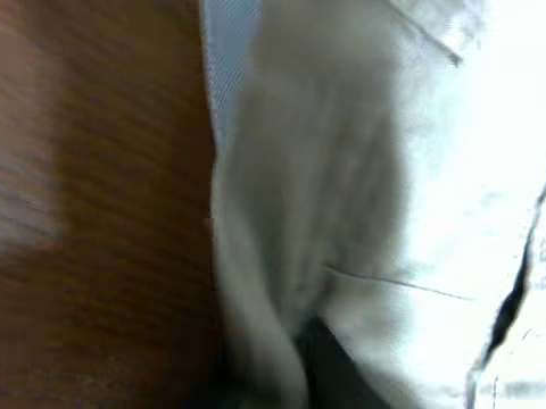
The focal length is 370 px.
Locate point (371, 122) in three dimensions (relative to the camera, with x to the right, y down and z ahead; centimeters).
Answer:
(2.8, -2.3, 10.4)

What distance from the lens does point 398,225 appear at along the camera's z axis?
0.371 ft

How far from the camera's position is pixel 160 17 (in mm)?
80

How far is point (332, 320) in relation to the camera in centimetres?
10.6

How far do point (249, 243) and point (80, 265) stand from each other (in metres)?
0.04

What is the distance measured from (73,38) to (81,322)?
5.8 centimetres

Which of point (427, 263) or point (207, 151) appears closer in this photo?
point (207, 151)

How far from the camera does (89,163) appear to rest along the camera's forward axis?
0.251 feet

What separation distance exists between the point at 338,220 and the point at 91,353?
0.225 ft

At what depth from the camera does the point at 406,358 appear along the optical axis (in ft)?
0.40

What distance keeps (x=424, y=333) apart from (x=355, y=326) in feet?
0.10

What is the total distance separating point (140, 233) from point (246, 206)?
2.5 cm

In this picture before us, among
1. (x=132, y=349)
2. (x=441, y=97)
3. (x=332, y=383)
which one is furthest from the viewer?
(x=441, y=97)

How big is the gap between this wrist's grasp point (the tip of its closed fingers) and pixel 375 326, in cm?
3.5

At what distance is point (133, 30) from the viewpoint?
0.08 meters

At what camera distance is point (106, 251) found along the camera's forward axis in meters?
0.08

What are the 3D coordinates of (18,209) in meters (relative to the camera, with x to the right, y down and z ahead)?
(-0.049, 0.001, 0.072)

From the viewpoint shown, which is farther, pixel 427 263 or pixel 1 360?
pixel 427 263

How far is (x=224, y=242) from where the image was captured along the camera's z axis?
90 mm

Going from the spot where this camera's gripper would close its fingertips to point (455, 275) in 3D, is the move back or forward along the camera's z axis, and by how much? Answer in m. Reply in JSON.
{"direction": "forward", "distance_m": 0.033}

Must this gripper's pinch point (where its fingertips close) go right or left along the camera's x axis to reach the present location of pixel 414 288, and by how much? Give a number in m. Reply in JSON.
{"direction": "right", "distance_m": 0.044}

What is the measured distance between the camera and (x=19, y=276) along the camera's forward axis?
2.87 inches

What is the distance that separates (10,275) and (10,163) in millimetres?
22

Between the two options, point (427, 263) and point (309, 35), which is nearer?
point (309, 35)

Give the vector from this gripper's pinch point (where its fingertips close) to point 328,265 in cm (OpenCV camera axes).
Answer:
(1.4, -1.7, 0.9)

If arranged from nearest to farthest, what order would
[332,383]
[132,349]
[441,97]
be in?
[332,383] < [132,349] < [441,97]

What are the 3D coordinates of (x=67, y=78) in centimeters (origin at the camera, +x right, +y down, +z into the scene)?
(-4.1, -2.5, 7.4)
